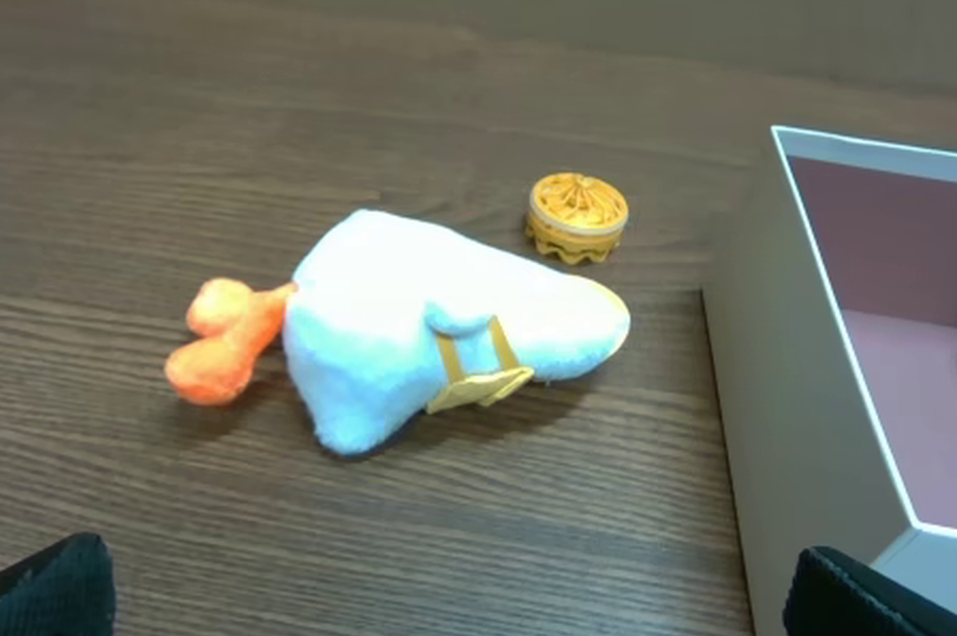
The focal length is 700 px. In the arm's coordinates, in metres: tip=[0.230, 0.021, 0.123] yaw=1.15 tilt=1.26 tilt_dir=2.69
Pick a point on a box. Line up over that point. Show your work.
Box: pixel (887, 470)
Spot straight below the gripper: below the image
Gap right in the image: about 0.110 m
Gap up in the image: about 0.050 m
Image right, in the arm's axes = (cos(yaw), sin(yaw)) = (cos(1.15), sin(1.15)) = (0.408, 0.913)
Image up, in the arm's axes = (-sin(yaw), cos(yaw)) = (-0.913, 0.408)
Move = gap right * image right + gap up * image up = 0.110 * (0.408, 0.913) + 0.050 * (-0.913, 0.408) = (-0.001, 0.121) m
Goal = tip + move = (0.230, 0.021) + (-0.001, 0.121) = (0.229, 0.142) m
Distance to move = sqrt((-0.001)^2 + 0.121^2) = 0.121 m
Lined up already (within 0.02 m)? 0.121 >= 0.02, so no
